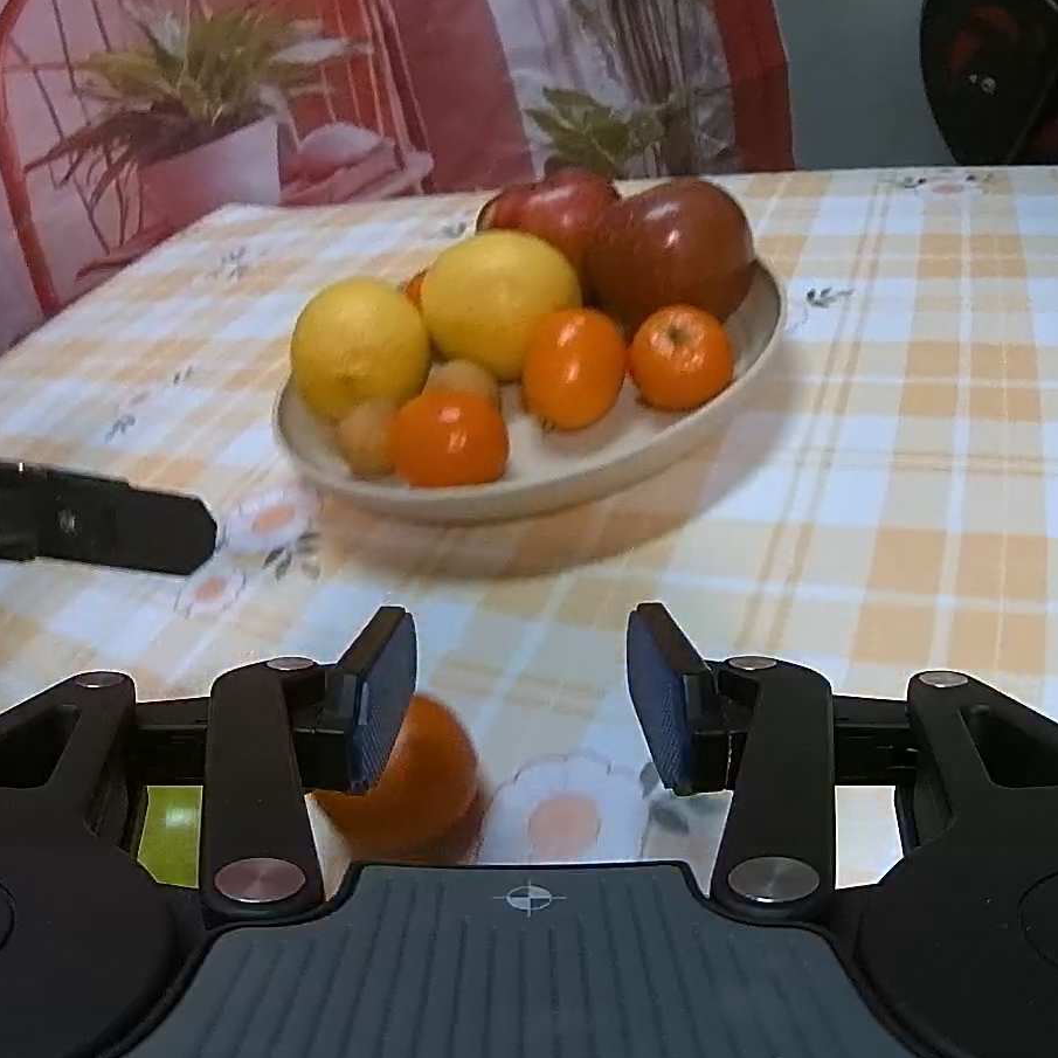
Does the width of the brownish fruit at (672,243) exceed 1.6 in? Answer: Yes
Depth-wise, the tangerine at (444,438) or the exercise bike: which comes first? Answer: It's the tangerine.
Which of these two is further from the camera: the beige plate, the brownish fruit at (672,243)? Answer: The brownish fruit is the farther one.
What's the distance from my viewpoint to the orange at (568,380)? Answer: Estimated at 11 in.
